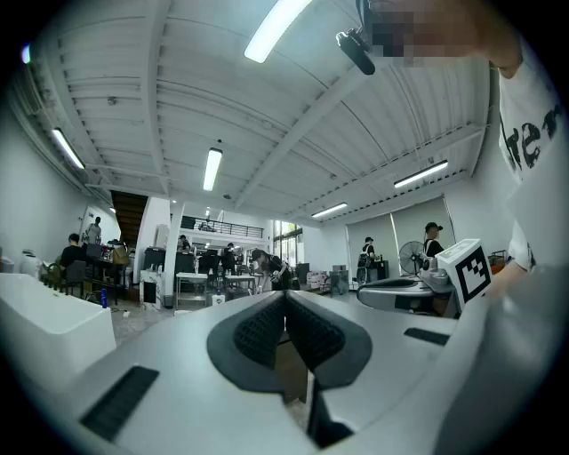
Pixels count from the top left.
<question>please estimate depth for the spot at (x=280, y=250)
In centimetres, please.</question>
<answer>621.9</answer>
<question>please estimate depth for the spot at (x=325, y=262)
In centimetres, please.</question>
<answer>579.1</answer>
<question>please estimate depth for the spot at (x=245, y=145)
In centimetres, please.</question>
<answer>209.9</answer>
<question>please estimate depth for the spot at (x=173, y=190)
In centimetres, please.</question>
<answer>321.4</answer>
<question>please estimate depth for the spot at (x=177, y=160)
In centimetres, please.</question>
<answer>219.7</answer>
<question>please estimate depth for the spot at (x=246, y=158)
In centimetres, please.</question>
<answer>242.2</answer>
